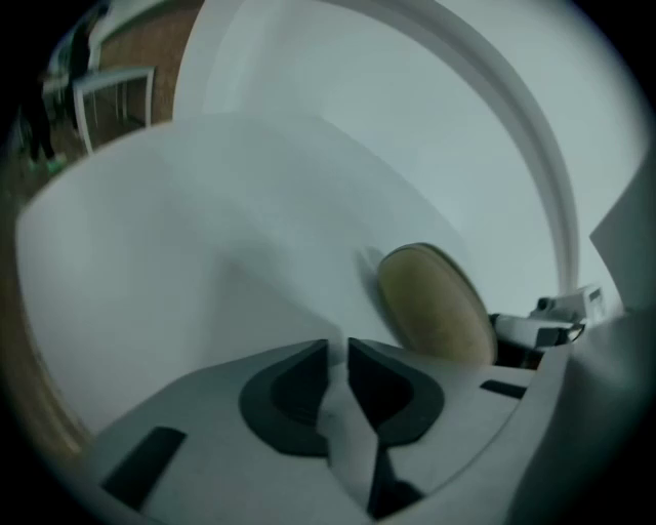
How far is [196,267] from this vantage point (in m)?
0.097

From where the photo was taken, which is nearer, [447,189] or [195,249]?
[195,249]

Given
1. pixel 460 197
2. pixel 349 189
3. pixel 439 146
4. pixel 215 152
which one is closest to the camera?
pixel 215 152

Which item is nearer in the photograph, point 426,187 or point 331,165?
point 331,165

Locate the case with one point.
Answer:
[429,304]

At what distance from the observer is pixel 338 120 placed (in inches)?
24.21

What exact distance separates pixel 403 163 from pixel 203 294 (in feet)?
2.974

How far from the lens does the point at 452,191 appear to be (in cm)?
68.0

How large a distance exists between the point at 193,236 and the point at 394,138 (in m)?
0.873

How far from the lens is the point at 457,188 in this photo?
0.659 meters

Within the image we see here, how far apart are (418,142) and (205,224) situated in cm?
89.4

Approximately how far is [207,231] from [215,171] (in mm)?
94

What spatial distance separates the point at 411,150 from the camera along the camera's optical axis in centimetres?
62.2

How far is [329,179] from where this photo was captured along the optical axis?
28.2cm

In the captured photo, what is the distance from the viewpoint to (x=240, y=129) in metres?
0.222

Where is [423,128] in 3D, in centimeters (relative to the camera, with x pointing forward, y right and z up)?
(53.5, 42.7, 62.6)

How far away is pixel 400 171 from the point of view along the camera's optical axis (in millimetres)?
711

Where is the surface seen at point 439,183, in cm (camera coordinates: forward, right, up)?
(68.1, 56.3, 41.6)
